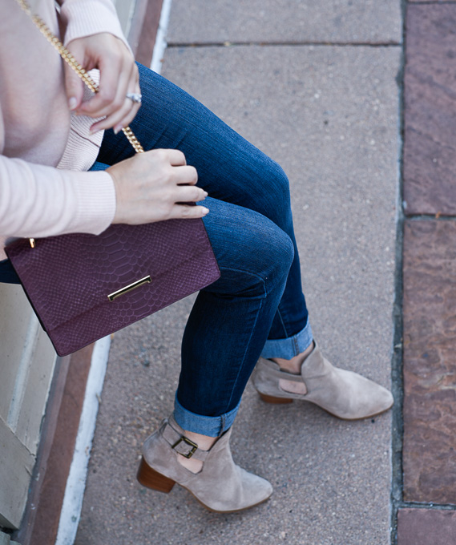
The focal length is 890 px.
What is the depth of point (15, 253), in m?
1.103
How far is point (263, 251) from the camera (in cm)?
125.2
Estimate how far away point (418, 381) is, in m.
1.616
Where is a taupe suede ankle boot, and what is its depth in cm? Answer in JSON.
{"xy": [324, 387], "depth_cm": 154.9}
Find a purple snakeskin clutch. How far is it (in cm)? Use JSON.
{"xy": [110, 277], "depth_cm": 114.3}
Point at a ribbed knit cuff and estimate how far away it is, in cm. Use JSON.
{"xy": [93, 202], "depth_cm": 108.5}
